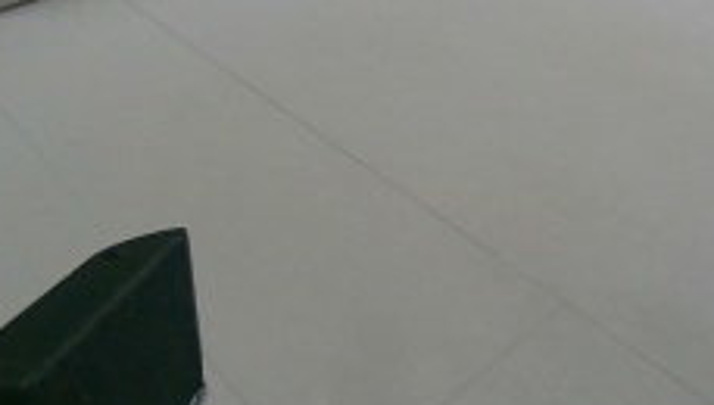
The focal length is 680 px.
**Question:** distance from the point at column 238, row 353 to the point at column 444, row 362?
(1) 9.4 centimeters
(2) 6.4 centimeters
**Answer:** (2)

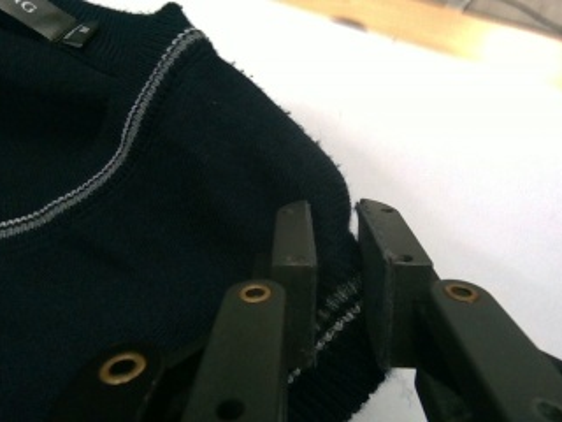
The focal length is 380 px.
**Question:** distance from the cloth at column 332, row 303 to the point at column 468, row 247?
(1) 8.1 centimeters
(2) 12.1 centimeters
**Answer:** (2)

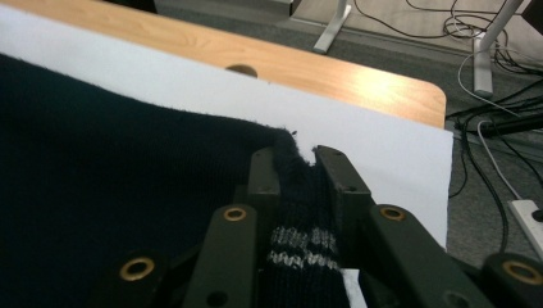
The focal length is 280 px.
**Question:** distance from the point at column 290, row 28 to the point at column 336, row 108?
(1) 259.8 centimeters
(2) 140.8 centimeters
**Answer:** (2)

